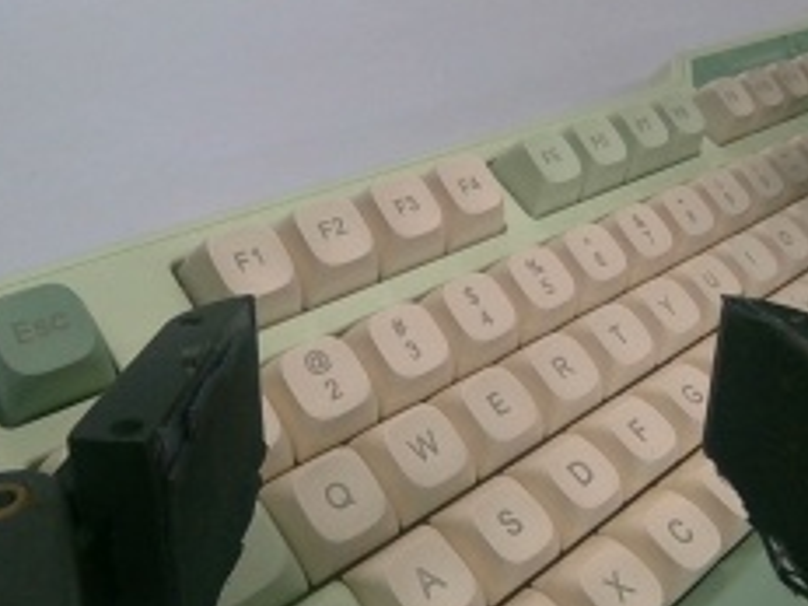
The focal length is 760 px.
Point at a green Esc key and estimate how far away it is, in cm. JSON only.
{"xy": [36, 348], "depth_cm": 11.6}
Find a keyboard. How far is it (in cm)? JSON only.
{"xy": [505, 597], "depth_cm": 12.6}
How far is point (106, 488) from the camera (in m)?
0.067
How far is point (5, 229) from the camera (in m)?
0.176
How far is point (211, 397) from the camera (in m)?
0.077
